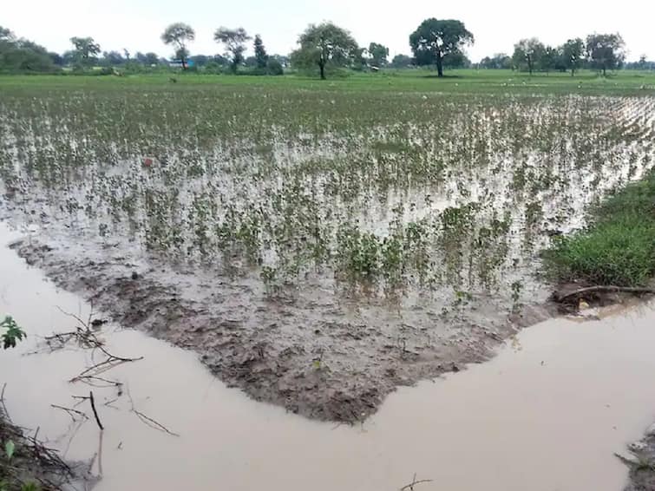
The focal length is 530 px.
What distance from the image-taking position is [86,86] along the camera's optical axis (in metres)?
29.8

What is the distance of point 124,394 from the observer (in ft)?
13.0

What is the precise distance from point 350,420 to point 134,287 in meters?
2.93

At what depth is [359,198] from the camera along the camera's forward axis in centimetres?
810

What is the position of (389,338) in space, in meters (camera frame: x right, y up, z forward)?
(0.53, -0.79, 4.45)

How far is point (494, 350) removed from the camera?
4340mm

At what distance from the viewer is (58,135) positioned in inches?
537

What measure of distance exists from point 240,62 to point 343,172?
60.7 m

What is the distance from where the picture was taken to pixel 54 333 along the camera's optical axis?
15.6 feet

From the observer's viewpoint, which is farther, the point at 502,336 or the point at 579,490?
the point at 502,336

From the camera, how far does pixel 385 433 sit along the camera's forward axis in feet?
11.5

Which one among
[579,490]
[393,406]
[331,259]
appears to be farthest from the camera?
[331,259]

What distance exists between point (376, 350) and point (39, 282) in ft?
12.7

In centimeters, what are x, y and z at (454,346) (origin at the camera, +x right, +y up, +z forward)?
(105, -84, 434)

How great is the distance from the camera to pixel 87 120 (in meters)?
16.1

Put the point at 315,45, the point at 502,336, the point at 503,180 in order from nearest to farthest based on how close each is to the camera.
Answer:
the point at 502,336
the point at 503,180
the point at 315,45

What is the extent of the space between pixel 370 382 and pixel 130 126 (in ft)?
42.6

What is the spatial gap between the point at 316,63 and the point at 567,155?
1556 inches

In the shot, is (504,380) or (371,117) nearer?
(504,380)

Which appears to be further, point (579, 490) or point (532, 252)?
point (532, 252)

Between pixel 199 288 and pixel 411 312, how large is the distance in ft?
7.16

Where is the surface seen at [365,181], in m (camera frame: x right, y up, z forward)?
(0.64, 1.07, 8.80)

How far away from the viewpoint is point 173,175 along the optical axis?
31.4 feet
